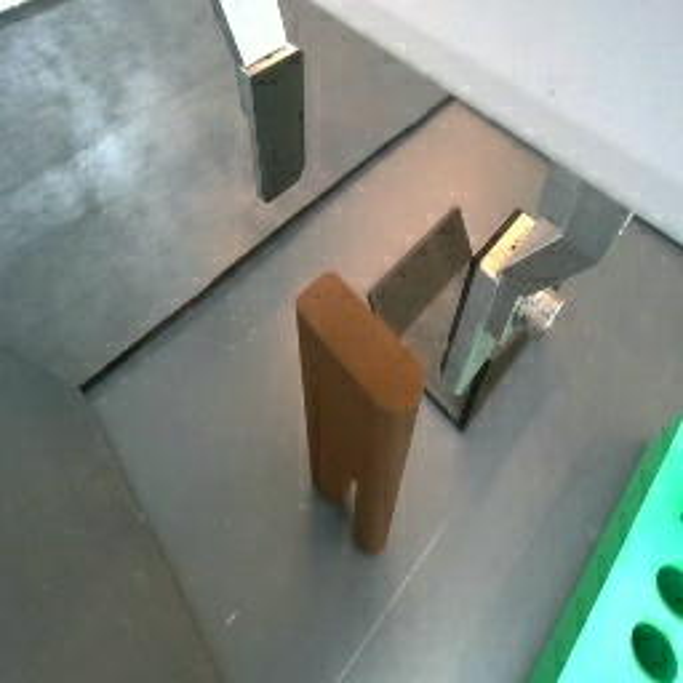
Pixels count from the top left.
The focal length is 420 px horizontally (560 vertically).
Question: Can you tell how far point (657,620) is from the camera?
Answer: About 21.9 cm.

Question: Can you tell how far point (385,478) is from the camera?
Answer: About 20.3 cm.

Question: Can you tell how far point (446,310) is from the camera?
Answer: About 36.9 cm.

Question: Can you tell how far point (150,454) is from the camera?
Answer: About 31.5 cm.

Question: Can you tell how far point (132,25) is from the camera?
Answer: About 35.0 cm.

